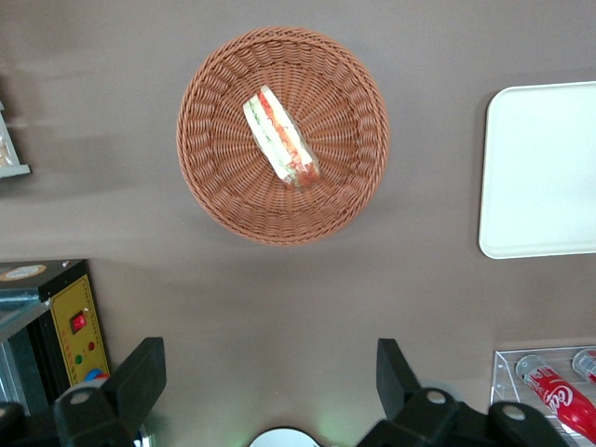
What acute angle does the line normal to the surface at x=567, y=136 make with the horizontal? 90 degrees
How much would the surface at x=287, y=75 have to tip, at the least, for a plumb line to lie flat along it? 88 degrees
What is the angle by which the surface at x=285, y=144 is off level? 31 degrees
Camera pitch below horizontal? 76 degrees
